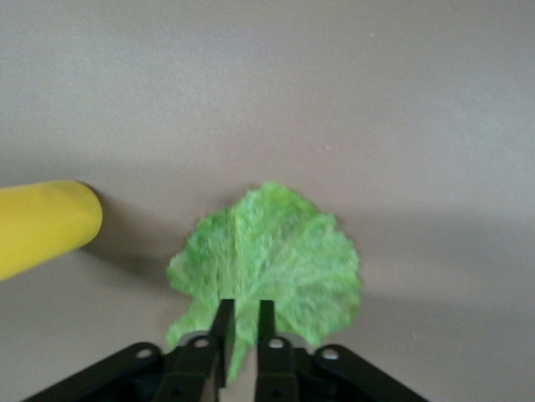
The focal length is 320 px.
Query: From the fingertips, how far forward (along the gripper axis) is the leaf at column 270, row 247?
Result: Looks like 0.036 m.
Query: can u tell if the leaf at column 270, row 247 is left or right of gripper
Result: right
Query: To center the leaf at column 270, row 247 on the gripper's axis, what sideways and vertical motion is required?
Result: The gripper should go 0.012 m to the right and 0.028 m up.
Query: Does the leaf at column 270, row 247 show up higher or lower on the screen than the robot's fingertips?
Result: In the picture, the leaf at column 270, row 247 appears higher than the robot's fingertips.
